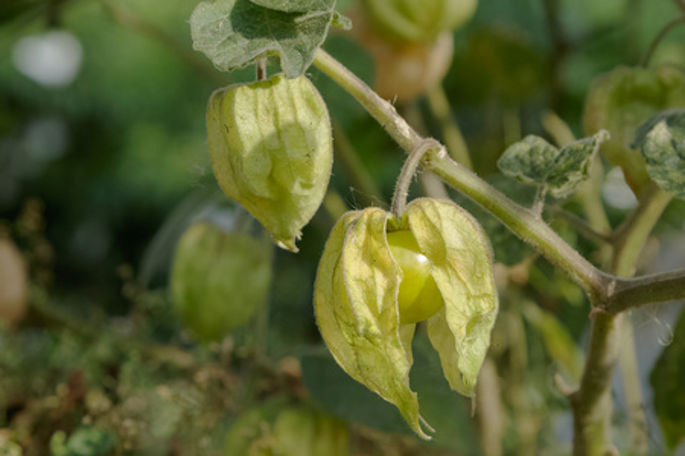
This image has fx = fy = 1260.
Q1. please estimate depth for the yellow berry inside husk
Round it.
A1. Close to 21 centimetres.

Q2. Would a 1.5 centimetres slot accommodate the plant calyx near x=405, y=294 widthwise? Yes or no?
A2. No.

